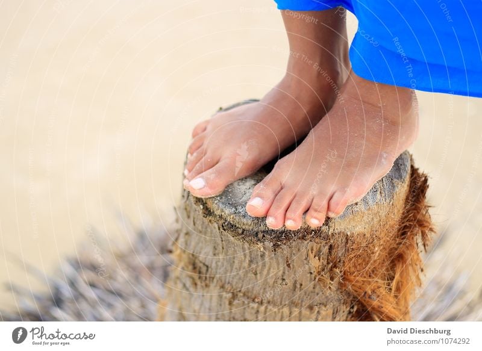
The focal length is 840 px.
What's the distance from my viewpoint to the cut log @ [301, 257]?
Roughly 89.3 cm.

